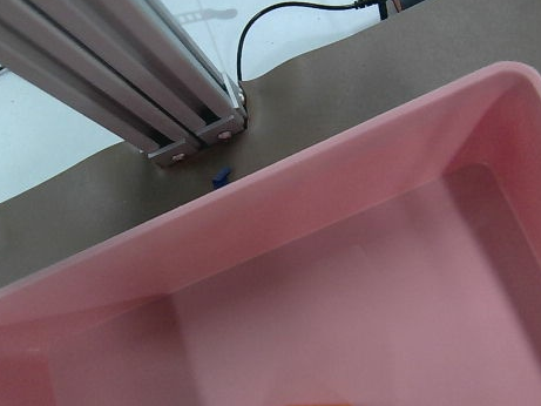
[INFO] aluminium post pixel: 94,45
